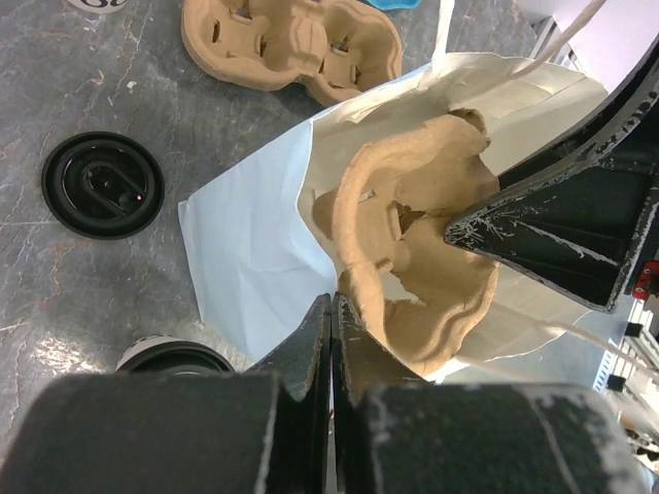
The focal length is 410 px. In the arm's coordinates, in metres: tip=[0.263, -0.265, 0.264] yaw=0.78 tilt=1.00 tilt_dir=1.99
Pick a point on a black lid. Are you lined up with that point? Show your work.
Black lid: at (101, 180)
Spot straight below the gripper: (201, 275)
Error right in the image ≈ -0.082 m
Error up in the image ≈ 0.078 m
Image right, in the arm's axes = (cos(yaw), sin(yaw)) = (cos(0.78), sin(0.78)) = (0.711, 0.703)
Image up, in the arm's axes = (-sin(yaw), cos(yaw)) = (-0.703, 0.711)
Move = error right × image right + error up × image up = -0.082 × (0.711, 0.703) + 0.078 × (-0.703, 0.711) = (-0.113, -0.002) m
New position = tip + move = (0.263, -0.265) + (-0.113, -0.002) = (0.150, -0.267) m
Length of the move = √((-0.113)² + (-0.002)²) = 0.113 m
Lined up (within 0.02 m)? 0.113 ≥ 0.02, so no
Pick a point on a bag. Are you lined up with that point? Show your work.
Bag: at (262, 259)
Spot straight below the gripper: (201, 275)
Error right in the image ≈ -0.011 m, after correcting for the viewing angle (in raw pixels, the point is right of the landing spot)
Error up in the image ≈ 0.014 m
Image right, in the arm's axes = (cos(yaw), sin(yaw)) = (cos(0.78), sin(0.78)) = (0.711, 0.703)
Image up, in the arm's axes = (-sin(yaw), cos(yaw)) = (-0.703, 0.711)
Move = error right × image right + error up × image up = -0.011 × (0.711, 0.703) + 0.014 × (-0.703, 0.711) = (-0.018, 0.002) m
New position = tip + move = (0.263, -0.265) + (-0.018, 0.002) = (0.245, -0.263) m
Length of the move = √((-0.018)² + 0.002²) = 0.018 m
Lined up (within 0.02 m)? 0.018 < 0.02, so yes
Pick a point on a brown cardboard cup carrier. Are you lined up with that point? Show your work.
Brown cardboard cup carrier: at (406, 182)
Spot straight below the gripper: (201, 275)
Error right in the image ≈ 0.049 m
Error up in the image ≈ 0.050 m
Image right, in the arm's axes = (cos(yaw), sin(yaw)) = (cos(0.78), sin(0.78)) = (0.711, 0.703)
Image up, in the arm's axes = (-sin(yaw), cos(yaw)) = (-0.703, 0.711)
Move = error right × image right + error up × image up = 0.049 × (0.711, 0.703) + 0.050 × (-0.703, 0.711) = (0.000, 0.070) m
New position = tip + move = (0.263, -0.265) + (0.000, 0.070) = (0.263, -0.195) m
Length of the move = √(0.000² + 0.070²) = 0.070 m
Lined up (within 0.02 m)? 0.070 ≥ 0.02, so no
